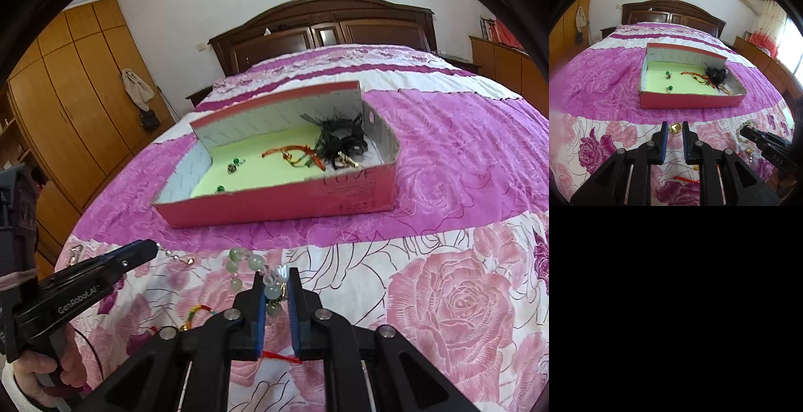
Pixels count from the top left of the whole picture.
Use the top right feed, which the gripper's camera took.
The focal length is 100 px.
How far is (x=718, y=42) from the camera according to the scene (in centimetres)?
112.1

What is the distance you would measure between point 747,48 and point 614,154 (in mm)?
2370

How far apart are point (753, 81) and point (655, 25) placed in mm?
1345

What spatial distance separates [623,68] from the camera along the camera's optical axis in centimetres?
24.6

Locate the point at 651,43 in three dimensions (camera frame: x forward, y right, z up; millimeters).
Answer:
(228, -61, 156)

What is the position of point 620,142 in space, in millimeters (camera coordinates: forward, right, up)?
(132, -88, -67)

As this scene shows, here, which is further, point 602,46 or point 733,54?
point 733,54

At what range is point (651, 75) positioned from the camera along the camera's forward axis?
0.873ft

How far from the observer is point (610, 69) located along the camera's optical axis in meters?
0.234

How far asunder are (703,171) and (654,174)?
0.342 ft

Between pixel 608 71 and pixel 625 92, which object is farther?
pixel 608 71

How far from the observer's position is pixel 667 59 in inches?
11.05

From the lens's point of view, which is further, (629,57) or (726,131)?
(629,57)

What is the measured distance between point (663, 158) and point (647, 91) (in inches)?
4.59

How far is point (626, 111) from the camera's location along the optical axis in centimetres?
17.4

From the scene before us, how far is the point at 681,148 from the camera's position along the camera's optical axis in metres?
0.150

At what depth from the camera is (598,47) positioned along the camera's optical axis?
0.366 meters
